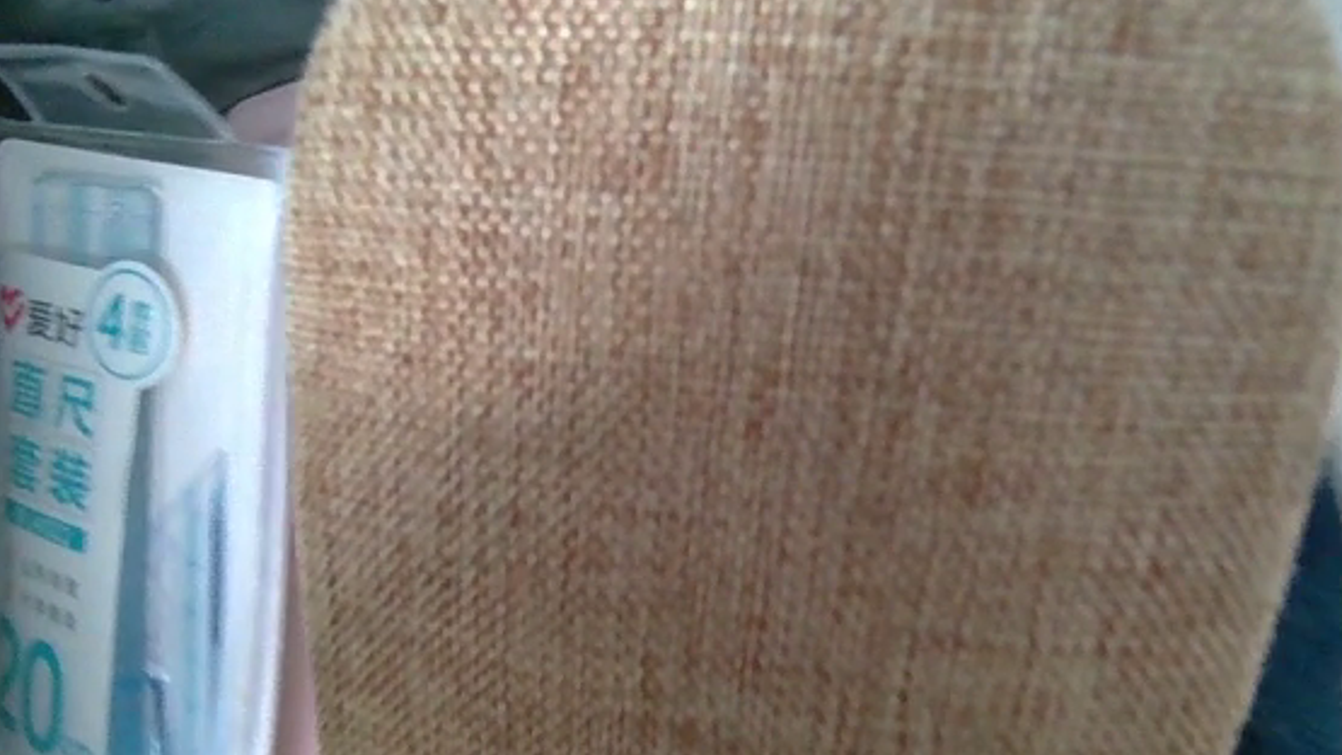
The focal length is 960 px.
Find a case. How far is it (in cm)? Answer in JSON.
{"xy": [818, 475], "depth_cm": 5.2}
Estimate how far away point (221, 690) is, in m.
0.197
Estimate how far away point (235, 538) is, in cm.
19.0
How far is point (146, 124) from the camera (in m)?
0.195
